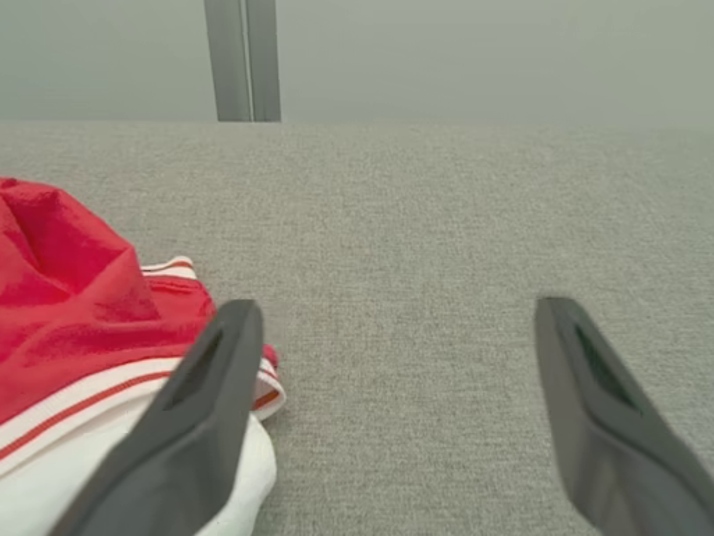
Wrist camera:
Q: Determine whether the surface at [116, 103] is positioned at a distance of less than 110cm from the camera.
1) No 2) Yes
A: 2
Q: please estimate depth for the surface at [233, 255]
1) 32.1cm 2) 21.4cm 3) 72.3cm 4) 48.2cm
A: 1
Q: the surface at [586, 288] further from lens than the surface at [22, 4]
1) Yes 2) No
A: 2
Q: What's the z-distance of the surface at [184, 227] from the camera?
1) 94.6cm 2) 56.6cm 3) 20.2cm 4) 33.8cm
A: 4
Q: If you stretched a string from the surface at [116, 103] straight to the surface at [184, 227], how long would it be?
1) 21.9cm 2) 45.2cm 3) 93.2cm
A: 2
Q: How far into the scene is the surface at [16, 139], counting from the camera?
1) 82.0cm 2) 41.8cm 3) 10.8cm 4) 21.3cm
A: 2
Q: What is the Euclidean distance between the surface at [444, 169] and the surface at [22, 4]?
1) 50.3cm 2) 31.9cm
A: 1
